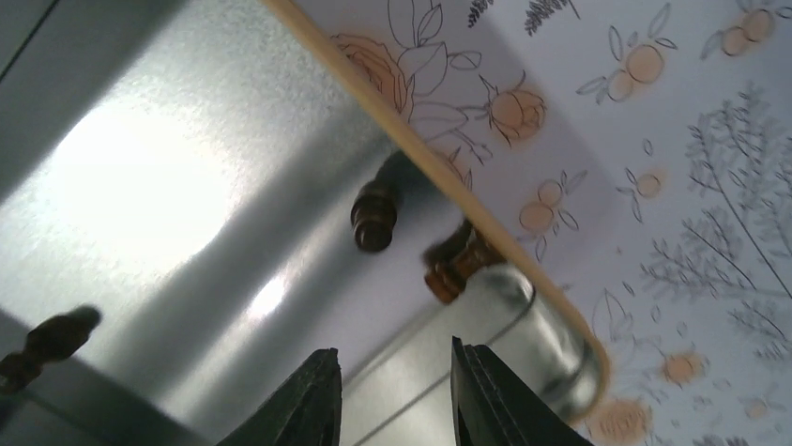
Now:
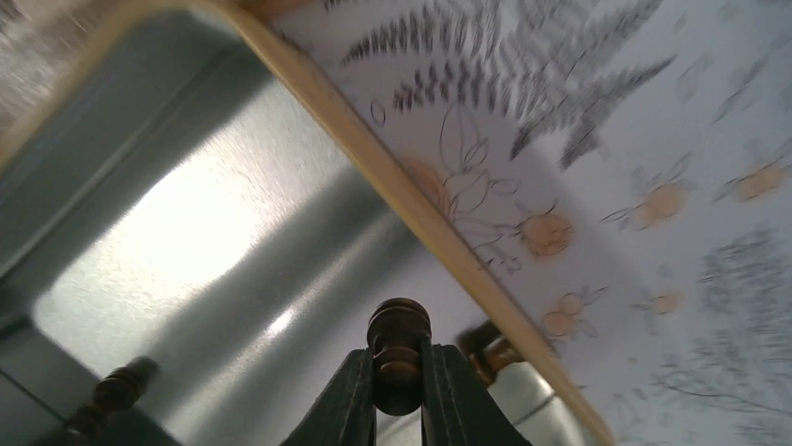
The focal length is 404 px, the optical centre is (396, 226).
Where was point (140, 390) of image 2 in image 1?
[82, 337]
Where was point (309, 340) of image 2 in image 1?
[265, 260]
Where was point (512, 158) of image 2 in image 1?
[473, 23]
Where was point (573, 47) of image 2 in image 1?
out of view
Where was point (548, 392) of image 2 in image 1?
[526, 296]
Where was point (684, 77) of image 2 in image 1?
out of view
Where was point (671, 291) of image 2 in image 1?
[656, 170]
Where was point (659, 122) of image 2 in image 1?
out of view
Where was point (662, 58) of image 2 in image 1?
out of view
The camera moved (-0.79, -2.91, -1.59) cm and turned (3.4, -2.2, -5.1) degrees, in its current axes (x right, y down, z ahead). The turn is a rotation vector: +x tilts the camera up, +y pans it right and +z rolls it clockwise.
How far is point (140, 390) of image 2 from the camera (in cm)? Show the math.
In image 1: (82, 337)
Lens distortion: small
Corrected for the turn = (82, 337) rotated by (-3.4, 2.2, 5.1) degrees = (92, 332)
Disparity in y = 332 − 390 = -58 px
Pixels from centre = 332 − 226 = 106 px
Depth = (focal length × move down − pixels from centre × move ahead) ÷ disparity = (404 × (-2.91) − 106 × (-1.59)) ÷ (-58) = (-1175.64 − (-168.54)) ÷ (-58) = -1007.1 ÷ (-58) = 17.4 cm
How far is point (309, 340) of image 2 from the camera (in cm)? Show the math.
In image 1: (265, 260)
Lens distortion: small
Corrected for the turn = (265, 260) rotated by (-3.4, 2.2, 5.1) degrees = (278, 273)
Disparity in y = 273 − 340 = -67 px
Pixels from centre = 273 − 226 = 47 px
Depth = (focal length × move down − pixels from centre × move ahead) ÷ disparity = (404 × (-2.91) − 47 × (-1.59)) ÷ (-67) = (-1175.64 − (-74.73)) ÷ (-67) = -1100.91 ÷ (-67) = 16.4 cm
